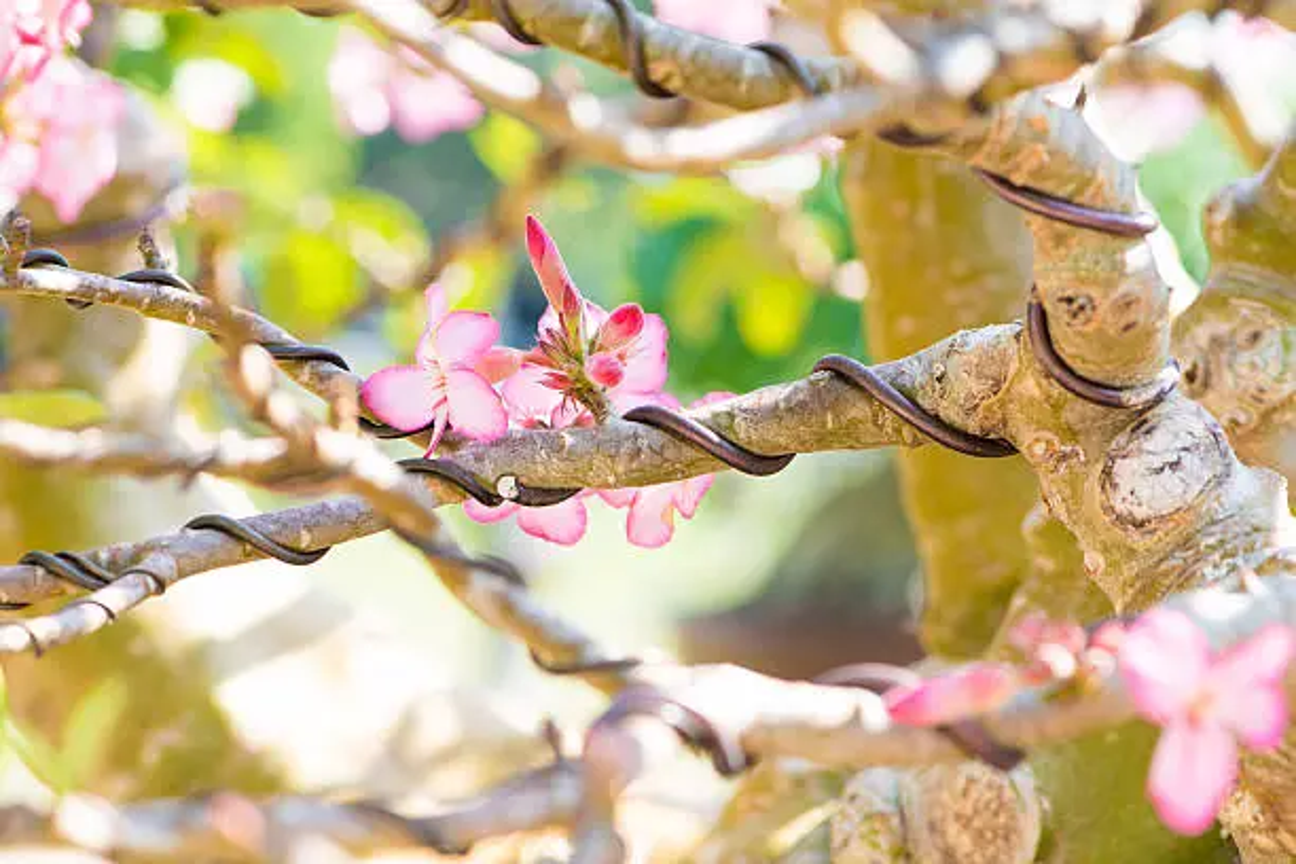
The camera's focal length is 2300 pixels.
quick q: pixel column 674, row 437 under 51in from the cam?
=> Yes.
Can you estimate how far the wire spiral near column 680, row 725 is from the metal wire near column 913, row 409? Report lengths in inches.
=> 8.1in.
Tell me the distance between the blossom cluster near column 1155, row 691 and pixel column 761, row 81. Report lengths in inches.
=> 10.6in.
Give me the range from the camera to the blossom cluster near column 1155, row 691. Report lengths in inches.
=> 24.3in.
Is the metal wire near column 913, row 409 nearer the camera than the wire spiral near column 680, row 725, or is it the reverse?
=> The wire spiral.
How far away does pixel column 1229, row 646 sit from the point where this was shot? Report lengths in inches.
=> 25.1in.
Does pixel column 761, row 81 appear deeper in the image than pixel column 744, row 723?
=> Yes.
